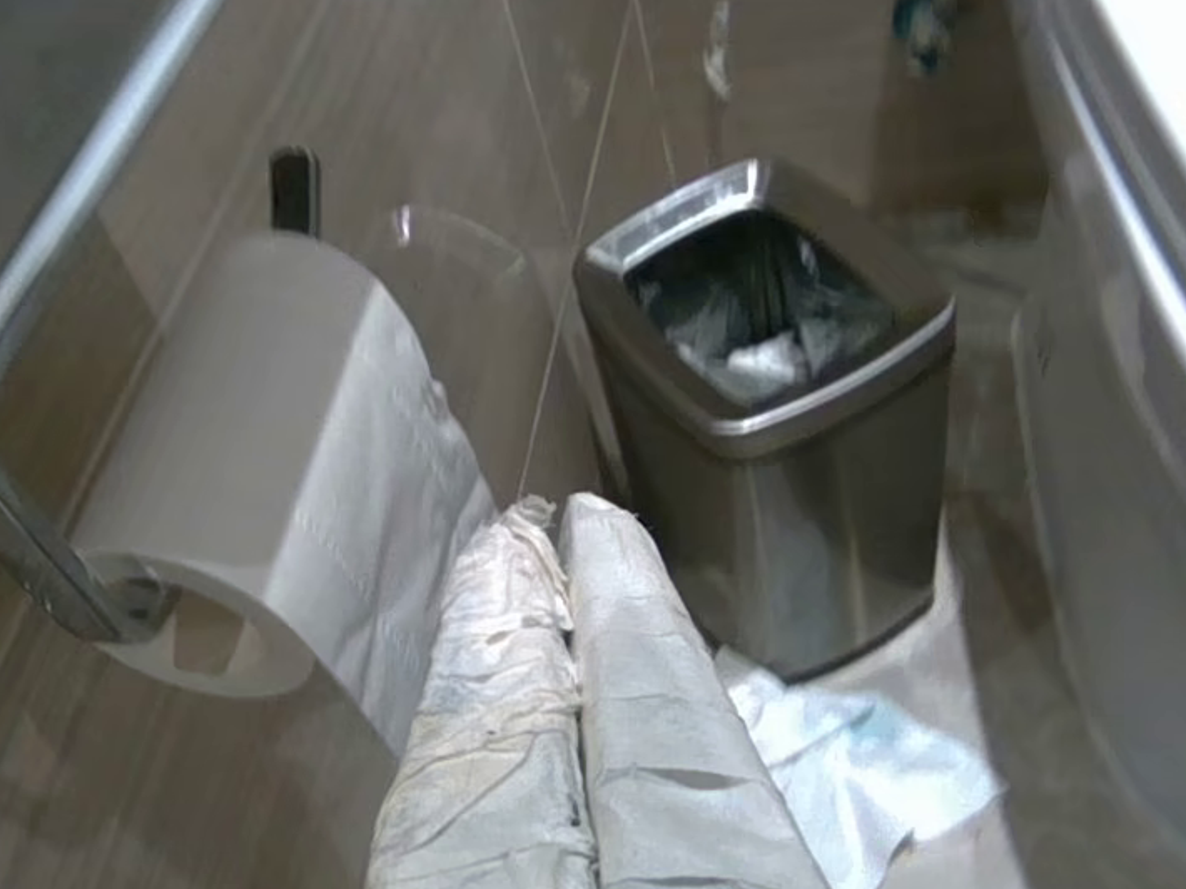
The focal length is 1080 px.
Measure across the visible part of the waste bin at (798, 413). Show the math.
True span ≈ 36.7 cm
Edge pixels: (697, 181), (895, 634)
Span in the image = sqrt((895 - 697)^2 + (634 - 181)^2) = 494 px
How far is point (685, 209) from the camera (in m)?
0.773
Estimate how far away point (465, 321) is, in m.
0.591
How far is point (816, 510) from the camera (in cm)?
70.0
